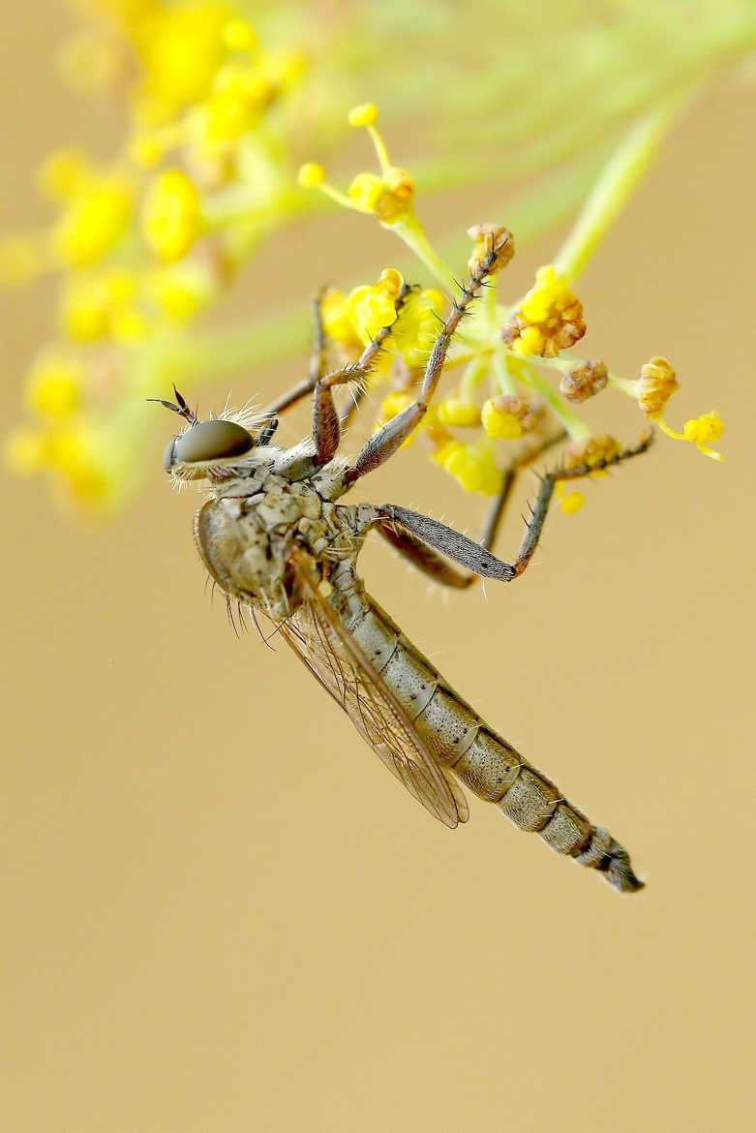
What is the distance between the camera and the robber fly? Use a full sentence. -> The distance between the lens and the robber fly is 5.9 cm.
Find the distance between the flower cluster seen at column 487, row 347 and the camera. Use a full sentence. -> Relative to the camera, the flower cluster seen at column 487, row 347 sits at a depth of 5.0 cm.
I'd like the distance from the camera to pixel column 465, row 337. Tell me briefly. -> Pixel column 465, row 337 is at a depth of 5.1 cm.
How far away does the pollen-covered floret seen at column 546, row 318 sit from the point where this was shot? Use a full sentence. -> Relative to the camera, the pollen-covered floret seen at column 546, row 318 sits at a depth of 4.9 cm.
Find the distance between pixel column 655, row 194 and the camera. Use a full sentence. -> The distance between the lens and pixel column 655, row 194 is 7.7 cm.
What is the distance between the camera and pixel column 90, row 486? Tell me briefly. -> The scene depth at pixel column 90, row 486 is 6.8 cm.
